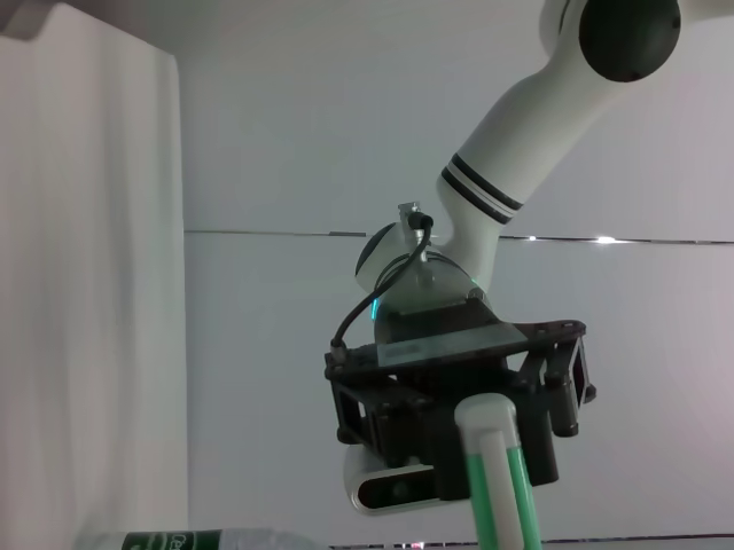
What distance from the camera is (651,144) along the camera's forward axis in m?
0.852

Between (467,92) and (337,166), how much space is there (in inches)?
6.89

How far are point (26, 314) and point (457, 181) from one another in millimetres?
263

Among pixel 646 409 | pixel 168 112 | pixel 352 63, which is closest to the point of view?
pixel 168 112

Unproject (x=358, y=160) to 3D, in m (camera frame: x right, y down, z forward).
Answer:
(-0.019, -0.137, 0.821)

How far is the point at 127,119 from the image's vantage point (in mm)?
517

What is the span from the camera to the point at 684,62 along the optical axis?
0.841 metres

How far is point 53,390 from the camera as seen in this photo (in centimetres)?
36.1

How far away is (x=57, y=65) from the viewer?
14.24 inches

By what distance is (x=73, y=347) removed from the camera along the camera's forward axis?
39.4 centimetres

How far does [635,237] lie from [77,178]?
68.6cm

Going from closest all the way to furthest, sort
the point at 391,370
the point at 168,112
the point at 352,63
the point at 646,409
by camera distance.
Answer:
the point at 391,370 < the point at 168,112 < the point at 352,63 < the point at 646,409

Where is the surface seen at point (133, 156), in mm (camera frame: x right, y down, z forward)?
(-185, -92, 536)

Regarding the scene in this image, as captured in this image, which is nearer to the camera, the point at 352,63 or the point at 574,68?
the point at 574,68

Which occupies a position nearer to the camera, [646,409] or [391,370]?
[391,370]

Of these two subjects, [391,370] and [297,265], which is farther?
[297,265]

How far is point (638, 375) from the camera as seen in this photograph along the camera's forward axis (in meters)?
0.904

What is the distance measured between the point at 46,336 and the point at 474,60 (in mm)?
608

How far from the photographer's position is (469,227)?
0.456m

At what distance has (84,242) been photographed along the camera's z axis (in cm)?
41.3

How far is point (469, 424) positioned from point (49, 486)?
0.716ft

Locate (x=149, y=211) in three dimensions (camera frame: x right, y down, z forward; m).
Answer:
(-0.193, -0.056, 0.598)

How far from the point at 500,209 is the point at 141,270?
0.299 meters
